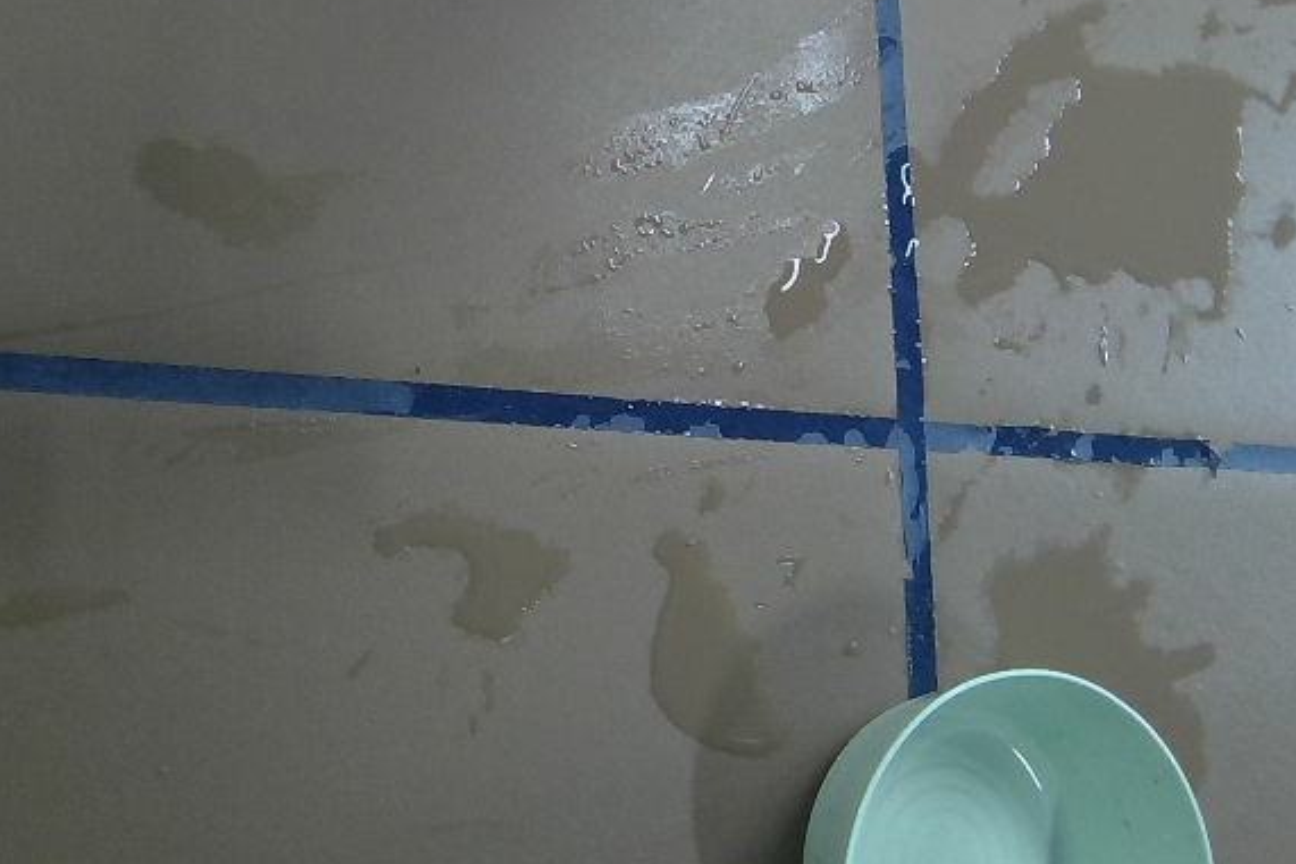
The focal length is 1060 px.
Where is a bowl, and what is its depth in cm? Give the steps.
Location: (1020, 788)
Endpoints: (822, 788), (1190, 788)
Apparent span = 1190 − 822 = 368 px
Real span ≈ 10.6 cm
Depth = focal length × real span / apparent span = 1060 × 10.6 / 368 = 30.5 cm
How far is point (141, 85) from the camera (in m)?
0.289
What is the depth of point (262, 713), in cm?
26.8
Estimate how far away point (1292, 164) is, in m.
0.425
